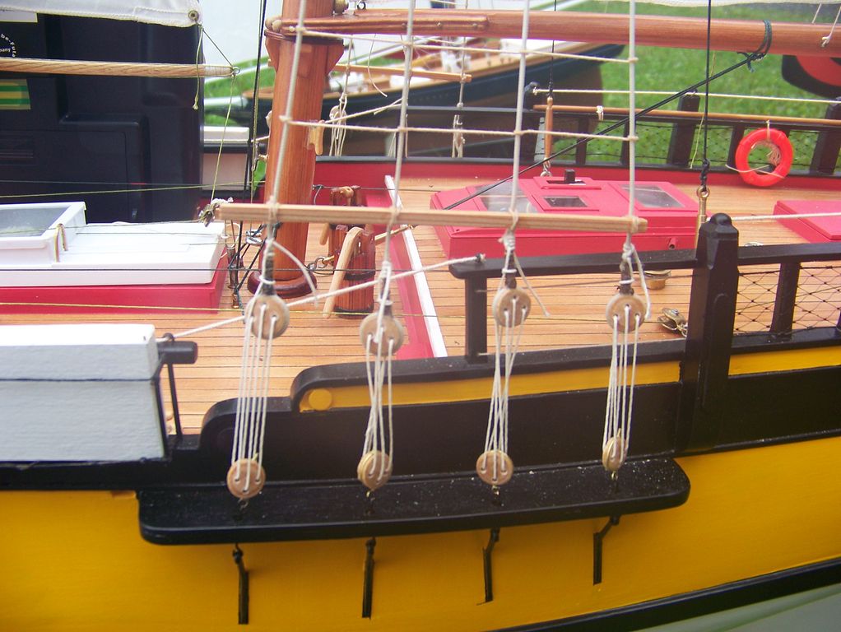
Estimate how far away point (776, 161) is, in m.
0.659
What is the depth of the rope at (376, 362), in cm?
38.2
